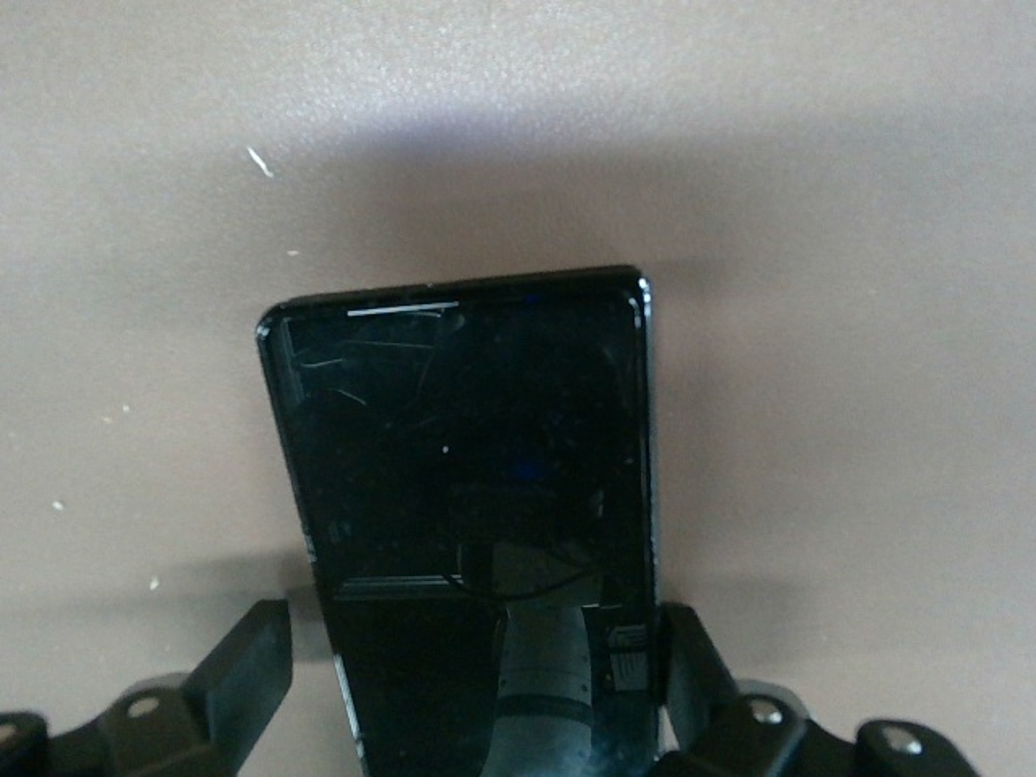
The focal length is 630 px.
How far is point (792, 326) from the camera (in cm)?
11.9
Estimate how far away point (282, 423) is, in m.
0.12
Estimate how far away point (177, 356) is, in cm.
12.4
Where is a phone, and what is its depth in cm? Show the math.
Pixel: (465, 421)
Opposite edges: (303, 530), (653, 521)
Span in the image = sqrt((653 - 303)^2 + (530 - 521)^2) = 350 px
Real span ≈ 6.8 cm
Depth = focal length * real span / span in the image = 630 * 6.8 / 350 = 12.2 cm
